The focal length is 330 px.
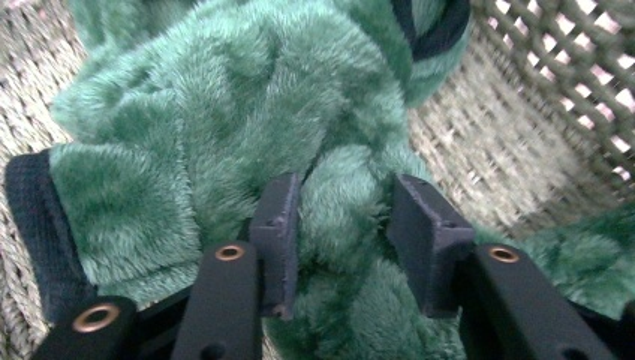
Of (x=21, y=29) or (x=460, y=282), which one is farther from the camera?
(x=21, y=29)

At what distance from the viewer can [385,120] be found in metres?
0.105

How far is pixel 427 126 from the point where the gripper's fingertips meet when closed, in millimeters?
63

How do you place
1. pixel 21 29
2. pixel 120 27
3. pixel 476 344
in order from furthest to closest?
1. pixel 21 29
2. pixel 120 27
3. pixel 476 344

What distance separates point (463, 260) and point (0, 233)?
206 mm

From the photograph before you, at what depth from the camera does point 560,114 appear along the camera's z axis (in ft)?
0.451

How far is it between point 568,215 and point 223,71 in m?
0.147

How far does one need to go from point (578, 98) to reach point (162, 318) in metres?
0.158

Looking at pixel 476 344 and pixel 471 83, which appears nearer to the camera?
pixel 476 344

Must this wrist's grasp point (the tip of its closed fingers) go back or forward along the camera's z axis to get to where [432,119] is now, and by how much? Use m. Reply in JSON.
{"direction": "forward", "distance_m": 0.035}

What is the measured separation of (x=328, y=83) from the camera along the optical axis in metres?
0.099

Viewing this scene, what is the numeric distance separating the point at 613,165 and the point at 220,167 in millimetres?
153

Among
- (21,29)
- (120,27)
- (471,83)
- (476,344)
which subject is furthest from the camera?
(21,29)

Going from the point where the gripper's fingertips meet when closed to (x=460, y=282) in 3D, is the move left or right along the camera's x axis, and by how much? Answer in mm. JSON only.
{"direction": "right", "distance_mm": 22}

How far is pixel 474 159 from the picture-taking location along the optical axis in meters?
0.144

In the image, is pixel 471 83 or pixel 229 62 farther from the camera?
pixel 471 83

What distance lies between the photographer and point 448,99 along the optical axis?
149mm

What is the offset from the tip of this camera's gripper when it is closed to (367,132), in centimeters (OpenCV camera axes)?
(0.7, -2.3, -0.8)

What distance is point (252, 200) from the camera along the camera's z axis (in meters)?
0.099

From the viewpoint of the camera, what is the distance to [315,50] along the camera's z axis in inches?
3.80

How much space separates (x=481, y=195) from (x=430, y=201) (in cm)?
7.5

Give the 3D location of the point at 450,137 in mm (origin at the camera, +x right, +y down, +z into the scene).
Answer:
(60, -19, 147)

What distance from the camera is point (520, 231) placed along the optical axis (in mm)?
136

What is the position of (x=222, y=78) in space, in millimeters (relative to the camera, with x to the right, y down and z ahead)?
(-30, -32, 103)

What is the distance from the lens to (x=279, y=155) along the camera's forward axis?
0.100 m

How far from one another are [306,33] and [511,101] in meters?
0.103

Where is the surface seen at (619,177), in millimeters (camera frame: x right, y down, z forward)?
(123, -1, 132)
